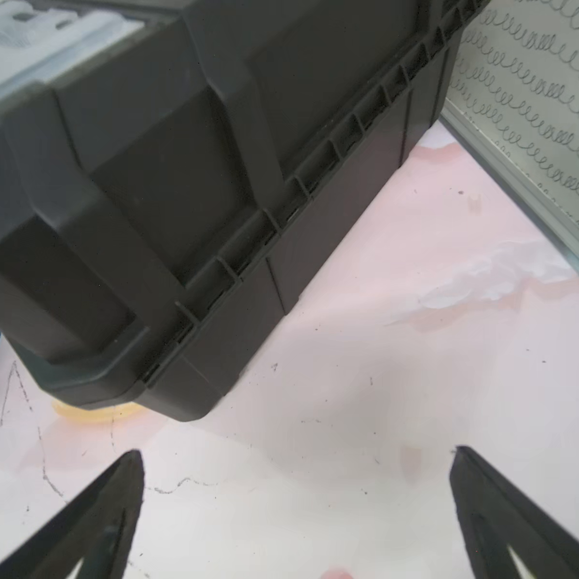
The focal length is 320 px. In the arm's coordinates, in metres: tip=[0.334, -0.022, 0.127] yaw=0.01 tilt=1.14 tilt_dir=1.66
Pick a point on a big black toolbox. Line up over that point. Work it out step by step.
Big black toolbox: pixel (131, 218)
Where the gripper would land: (327, 512)
Offset right in the image ≈ -0.050 m
Offset up in the image ≈ 0.066 m
Image right, in the arm's axes = (cos(yaw), sin(yaw)) = (cos(0.01), sin(0.01)) = (1.000, 0.010)
Image up, in the arm's axes = (-sin(yaw), cos(yaw)) = (-0.010, 1.000)
Move = offset right × image right + offset up × image up = -0.050 × (1.000, 0.010) + 0.066 × (-0.010, 1.000) = (-0.051, 0.066) m
Target = tip + move = (0.334, -0.022) + (-0.051, 0.066) = (0.283, 0.044) m
Distance to move = √((-0.051)² + 0.066²) = 0.083 m
Lined up already (within 0.02 m)? 0.083 ≥ 0.02, so no
